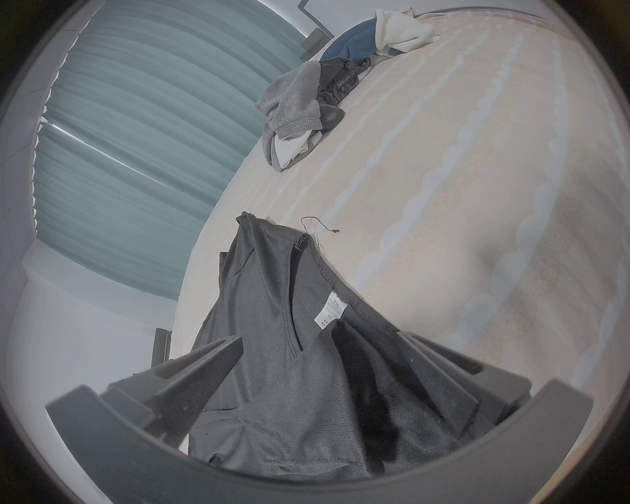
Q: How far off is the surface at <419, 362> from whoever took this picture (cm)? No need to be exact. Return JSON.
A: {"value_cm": 6}
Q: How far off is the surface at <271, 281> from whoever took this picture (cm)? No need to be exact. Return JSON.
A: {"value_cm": 20}
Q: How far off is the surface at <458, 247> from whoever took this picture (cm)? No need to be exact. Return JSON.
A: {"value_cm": 9}
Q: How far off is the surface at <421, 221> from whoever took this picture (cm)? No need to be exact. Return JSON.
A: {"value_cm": 11}
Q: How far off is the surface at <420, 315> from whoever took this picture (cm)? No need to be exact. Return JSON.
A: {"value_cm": 9}
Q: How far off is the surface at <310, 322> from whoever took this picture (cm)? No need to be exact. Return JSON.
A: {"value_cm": 15}
